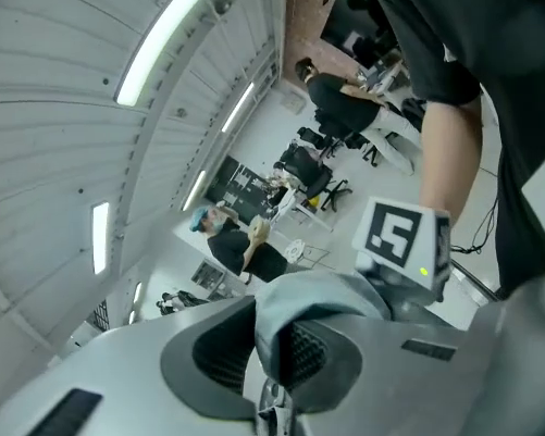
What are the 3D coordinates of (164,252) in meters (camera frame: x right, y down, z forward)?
(-2.838, 0.942, 3.778)

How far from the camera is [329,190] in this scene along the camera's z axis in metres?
2.747

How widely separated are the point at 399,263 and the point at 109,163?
8.059ft

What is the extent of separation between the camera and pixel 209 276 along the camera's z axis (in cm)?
389.9

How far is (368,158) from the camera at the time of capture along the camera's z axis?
96.73 inches

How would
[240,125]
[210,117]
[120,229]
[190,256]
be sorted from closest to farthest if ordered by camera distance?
[120,229] → [210,117] → [190,256] → [240,125]

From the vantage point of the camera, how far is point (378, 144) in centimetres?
148.5

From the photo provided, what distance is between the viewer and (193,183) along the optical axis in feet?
11.632

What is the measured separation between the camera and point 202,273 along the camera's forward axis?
3.873 metres

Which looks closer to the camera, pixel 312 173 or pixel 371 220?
pixel 371 220

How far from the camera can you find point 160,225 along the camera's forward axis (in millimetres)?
3520

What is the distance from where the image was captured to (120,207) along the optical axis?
1928 millimetres

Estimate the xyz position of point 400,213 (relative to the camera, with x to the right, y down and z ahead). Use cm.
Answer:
(11.6, -0.4, 12.9)

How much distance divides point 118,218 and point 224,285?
2.705 m

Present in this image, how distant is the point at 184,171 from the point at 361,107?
3743mm

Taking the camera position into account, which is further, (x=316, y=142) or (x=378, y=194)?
(x=316, y=142)

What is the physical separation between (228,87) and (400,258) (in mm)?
4022
